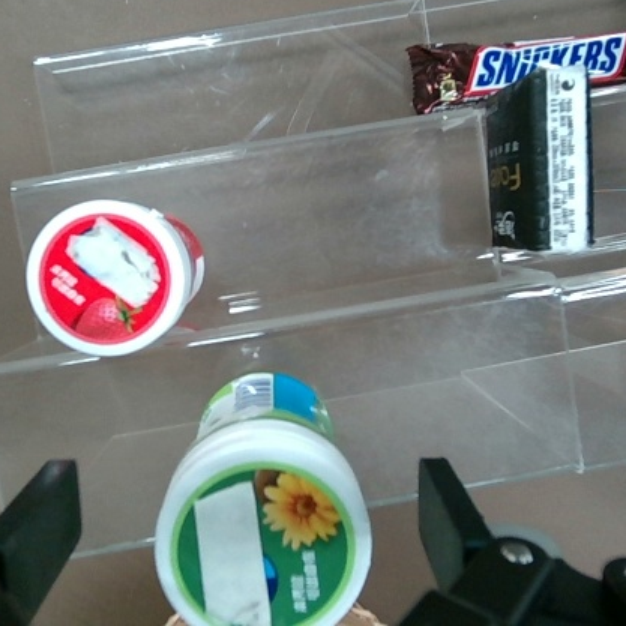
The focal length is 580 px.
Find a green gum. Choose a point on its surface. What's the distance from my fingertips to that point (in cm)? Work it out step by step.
Where the fingertips would meet: pixel (251, 465), depth ≈ 15.5 cm
Green gum: pixel (263, 521), depth ≈ 14.0 cm
Ahead = object depth − fingertip depth = 14.0 − 15.5 = -1.5 cm
Right of the fingertips ≈ 0.4 cm
Down from the fingertips ≈ 0.9 cm
Distance = √(ahead² + right² + down²) = √((-1.5)² + 0.4² + 0.9²) = 1.8 cm
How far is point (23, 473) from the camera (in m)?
0.22
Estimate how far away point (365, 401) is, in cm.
22.8
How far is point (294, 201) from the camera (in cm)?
28.9
